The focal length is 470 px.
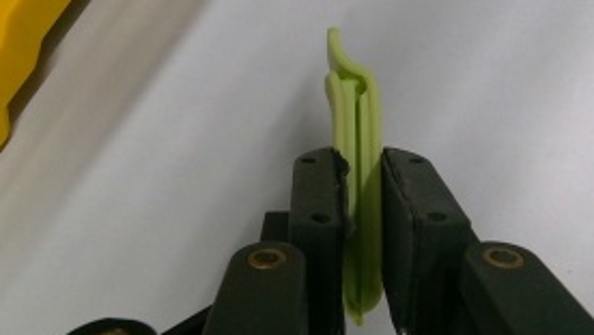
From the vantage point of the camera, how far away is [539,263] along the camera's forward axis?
67 mm

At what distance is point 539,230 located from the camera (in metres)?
0.125

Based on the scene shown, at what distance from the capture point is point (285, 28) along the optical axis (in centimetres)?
15.6

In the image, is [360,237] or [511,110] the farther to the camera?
[511,110]

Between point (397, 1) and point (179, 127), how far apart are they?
0.265ft

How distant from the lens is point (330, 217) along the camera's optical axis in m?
0.077

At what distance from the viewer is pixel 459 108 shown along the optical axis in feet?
0.452

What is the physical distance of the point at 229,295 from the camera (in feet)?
0.210

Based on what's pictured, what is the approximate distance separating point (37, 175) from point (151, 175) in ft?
0.134

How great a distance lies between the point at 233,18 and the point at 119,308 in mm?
100

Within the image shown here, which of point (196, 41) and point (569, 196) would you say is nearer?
point (569, 196)

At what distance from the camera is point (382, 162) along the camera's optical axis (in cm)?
9.6

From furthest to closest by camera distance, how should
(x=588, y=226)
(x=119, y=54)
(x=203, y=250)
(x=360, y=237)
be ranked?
1. (x=119, y=54)
2. (x=203, y=250)
3. (x=588, y=226)
4. (x=360, y=237)

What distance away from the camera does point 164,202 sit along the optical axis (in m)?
0.150

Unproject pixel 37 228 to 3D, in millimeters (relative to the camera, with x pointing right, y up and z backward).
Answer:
(-84, -20, -157)

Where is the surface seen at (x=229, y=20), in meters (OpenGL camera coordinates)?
(-0.022, 0.049, -0.160)

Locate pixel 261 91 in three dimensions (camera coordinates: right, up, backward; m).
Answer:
(-0.011, 0.024, -0.152)

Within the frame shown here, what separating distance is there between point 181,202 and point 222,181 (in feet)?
0.048

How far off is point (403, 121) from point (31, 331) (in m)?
0.133

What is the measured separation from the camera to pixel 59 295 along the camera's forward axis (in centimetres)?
14.9

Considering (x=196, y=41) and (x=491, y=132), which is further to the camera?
(x=196, y=41)

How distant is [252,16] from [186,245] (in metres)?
0.078

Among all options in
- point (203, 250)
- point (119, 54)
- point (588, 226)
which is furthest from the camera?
point (119, 54)
